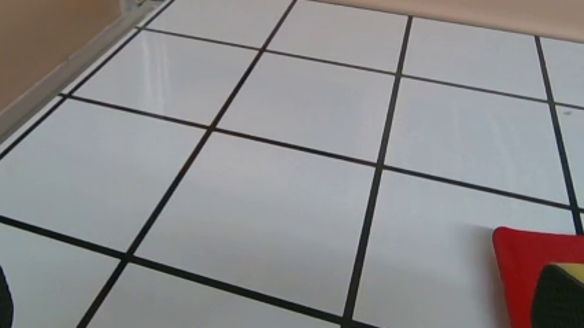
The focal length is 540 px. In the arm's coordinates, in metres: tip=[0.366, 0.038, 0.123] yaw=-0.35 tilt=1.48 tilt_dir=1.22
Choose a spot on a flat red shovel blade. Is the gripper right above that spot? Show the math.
Flat red shovel blade: at (568, 250)
Spot straight below the gripper: below the picture
Offset right in the picture ≈ 0.132 m
Offset up in the picture ≈ 0.099 m
Picture right, in the arm's axes = (cos(yaw), sin(yaw)) = (cos(-0.35), sin(-0.35)) = (0.939, -0.343)
Picture up, in the arm's axes = (-sin(yaw), cos(yaw)) = (0.343, 0.939)
Move = offset right × picture right + offset up × picture up = 0.132 × (0.939, -0.343) + 0.099 × (0.343, 0.939) = (0.158, 0.048) m
Goal = tip + move = (0.366, 0.038) + (0.158, 0.048) = (0.524, 0.086) m
Length of the move = √(0.158² + 0.048²) = 0.165 m
Lined up (within 0.02 m)? 0.165 ≥ 0.02, so no
